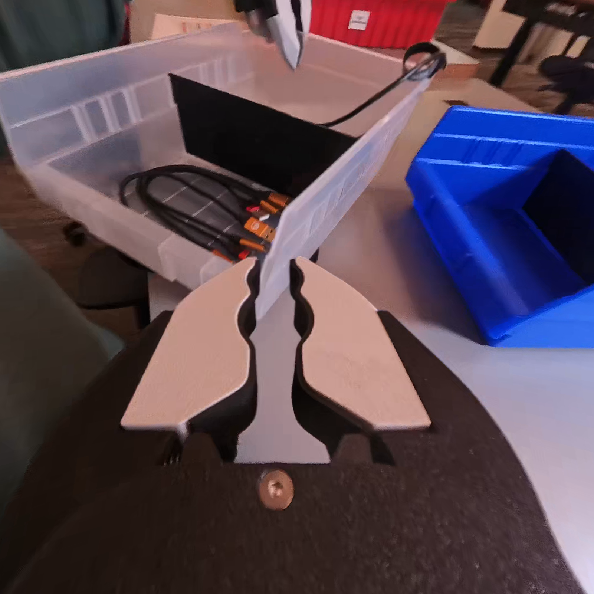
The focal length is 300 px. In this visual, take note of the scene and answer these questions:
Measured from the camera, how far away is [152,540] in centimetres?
4.5

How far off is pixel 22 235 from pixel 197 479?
162.4 centimetres

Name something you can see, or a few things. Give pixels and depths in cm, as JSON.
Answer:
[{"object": "black divider", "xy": [252, 140], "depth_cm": 25.9}]

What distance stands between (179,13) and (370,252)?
804 millimetres

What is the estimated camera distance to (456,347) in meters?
0.247

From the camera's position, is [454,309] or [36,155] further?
[454,309]

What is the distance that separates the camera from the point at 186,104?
10.28 inches

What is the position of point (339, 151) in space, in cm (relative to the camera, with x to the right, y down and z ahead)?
(3.2, -11.5, 23.0)

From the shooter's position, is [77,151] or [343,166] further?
[77,151]

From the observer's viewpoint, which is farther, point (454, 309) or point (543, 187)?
point (543, 187)

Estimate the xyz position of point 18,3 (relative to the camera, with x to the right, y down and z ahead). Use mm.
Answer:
(-216, -228, 203)

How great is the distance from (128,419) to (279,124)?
0.242 meters

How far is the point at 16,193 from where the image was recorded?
4.297 ft

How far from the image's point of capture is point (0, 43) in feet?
0.675

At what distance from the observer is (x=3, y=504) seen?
0.124 m

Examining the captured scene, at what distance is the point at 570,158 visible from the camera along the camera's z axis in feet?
1.027

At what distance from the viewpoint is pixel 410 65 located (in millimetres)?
279

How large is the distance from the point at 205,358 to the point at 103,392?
24 millimetres
